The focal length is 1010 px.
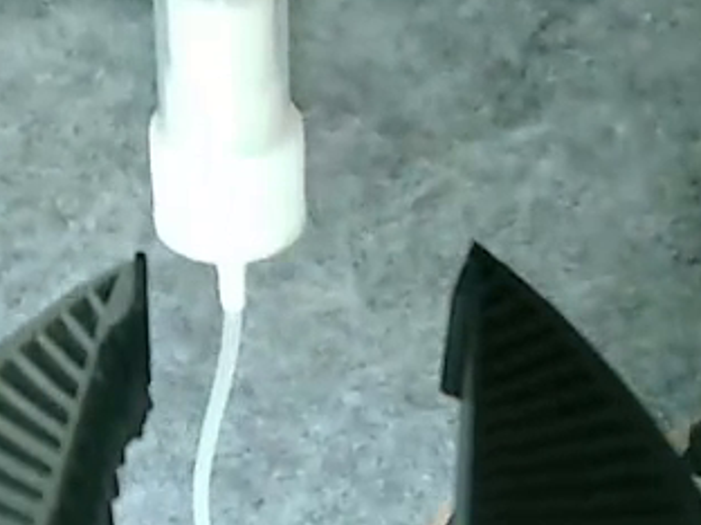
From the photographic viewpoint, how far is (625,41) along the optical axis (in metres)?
0.16

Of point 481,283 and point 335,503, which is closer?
point 481,283

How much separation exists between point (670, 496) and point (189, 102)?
0.08 m

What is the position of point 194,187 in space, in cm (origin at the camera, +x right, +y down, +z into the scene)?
(-2.1, -1.0, 13.8)

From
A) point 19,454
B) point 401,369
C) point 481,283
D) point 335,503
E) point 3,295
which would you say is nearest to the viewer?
point 19,454

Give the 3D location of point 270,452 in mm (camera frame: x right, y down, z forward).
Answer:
(-16, 38, 205)

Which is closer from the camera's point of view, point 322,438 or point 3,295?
point 3,295

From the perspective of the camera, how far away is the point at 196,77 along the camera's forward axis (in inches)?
5.16

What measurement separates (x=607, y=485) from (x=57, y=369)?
0.06 meters

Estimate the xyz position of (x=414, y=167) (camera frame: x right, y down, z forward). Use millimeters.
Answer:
(11, -16, 169)

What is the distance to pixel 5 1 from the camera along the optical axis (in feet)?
0.45

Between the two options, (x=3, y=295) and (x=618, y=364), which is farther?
(x=618, y=364)

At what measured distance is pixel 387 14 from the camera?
0.499 ft

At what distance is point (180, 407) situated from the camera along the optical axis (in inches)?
7.55

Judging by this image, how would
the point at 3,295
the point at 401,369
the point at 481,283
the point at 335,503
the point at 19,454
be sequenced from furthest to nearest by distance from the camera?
1. the point at 335,503
2. the point at 401,369
3. the point at 3,295
4. the point at 481,283
5. the point at 19,454

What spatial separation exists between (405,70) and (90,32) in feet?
0.16

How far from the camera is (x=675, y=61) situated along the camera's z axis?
0.17 meters

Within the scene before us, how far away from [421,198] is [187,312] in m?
0.04

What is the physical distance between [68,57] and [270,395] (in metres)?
0.08

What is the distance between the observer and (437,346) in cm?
19.5

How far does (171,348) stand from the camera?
0.596 feet

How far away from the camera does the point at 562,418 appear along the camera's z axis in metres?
0.10

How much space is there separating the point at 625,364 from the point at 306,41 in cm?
10.0
